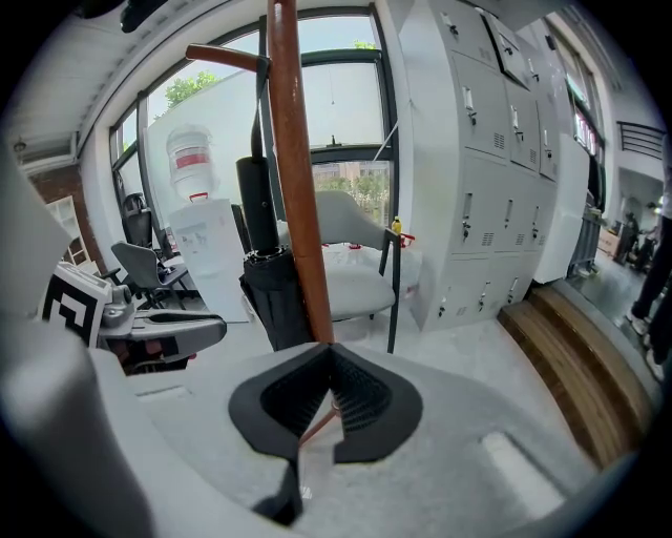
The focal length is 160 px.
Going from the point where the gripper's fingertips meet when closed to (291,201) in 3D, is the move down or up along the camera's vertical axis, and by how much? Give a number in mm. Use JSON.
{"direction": "up", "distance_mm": 114}

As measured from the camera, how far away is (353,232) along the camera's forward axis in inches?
29.59

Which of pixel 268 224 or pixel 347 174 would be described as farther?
pixel 347 174

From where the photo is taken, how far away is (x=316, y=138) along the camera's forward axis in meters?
0.988

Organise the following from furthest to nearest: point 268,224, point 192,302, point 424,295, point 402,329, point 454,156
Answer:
point 192,302, point 402,329, point 424,295, point 454,156, point 268,224

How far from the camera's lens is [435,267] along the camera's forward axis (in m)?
0.698

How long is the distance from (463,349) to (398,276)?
66.6 cm

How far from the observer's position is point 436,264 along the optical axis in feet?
2.256

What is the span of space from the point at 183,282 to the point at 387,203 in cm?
209.0

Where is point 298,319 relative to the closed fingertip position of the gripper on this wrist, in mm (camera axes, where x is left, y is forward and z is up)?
(34, 85, -13)

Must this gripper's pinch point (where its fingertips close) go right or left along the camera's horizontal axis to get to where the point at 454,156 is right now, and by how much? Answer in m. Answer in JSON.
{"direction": "right", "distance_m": 0.473}

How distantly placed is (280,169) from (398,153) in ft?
4.006

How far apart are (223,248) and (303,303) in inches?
34.94

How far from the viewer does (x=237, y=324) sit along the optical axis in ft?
3.352

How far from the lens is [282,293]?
6.56 inches

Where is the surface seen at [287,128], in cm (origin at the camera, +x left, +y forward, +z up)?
(3.8, 10.8, 11.7)

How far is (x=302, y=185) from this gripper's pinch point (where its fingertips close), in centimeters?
13.1

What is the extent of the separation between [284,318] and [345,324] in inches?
34.04

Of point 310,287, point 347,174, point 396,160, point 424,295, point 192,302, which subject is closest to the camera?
point 310,287

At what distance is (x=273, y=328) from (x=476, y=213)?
0.808 m

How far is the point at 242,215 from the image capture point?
1.217 meters

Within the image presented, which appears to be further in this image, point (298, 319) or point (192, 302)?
point (192, 302)

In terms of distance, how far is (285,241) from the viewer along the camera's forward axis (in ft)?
2.188

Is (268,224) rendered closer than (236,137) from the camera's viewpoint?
Yes

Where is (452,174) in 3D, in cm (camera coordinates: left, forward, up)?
(-47.1, 48.7, 36.1)

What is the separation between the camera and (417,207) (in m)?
0.826

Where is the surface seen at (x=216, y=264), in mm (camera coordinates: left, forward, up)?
(666, 809, 16)
